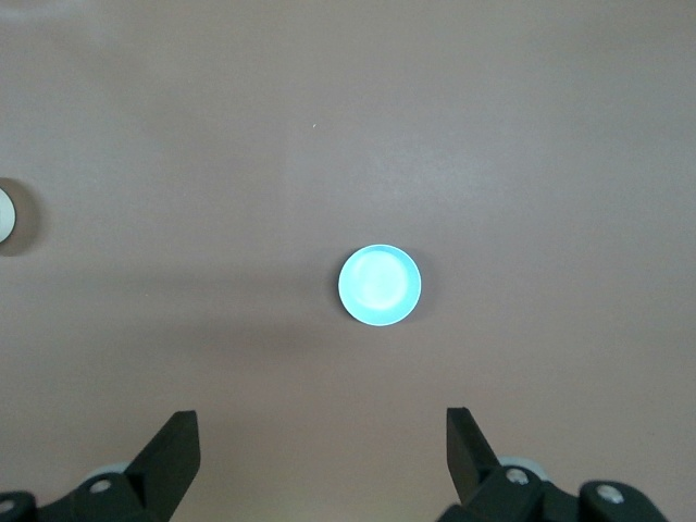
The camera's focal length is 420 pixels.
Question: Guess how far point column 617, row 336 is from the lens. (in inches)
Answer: 26.3

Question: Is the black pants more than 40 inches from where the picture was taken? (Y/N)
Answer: not in the image

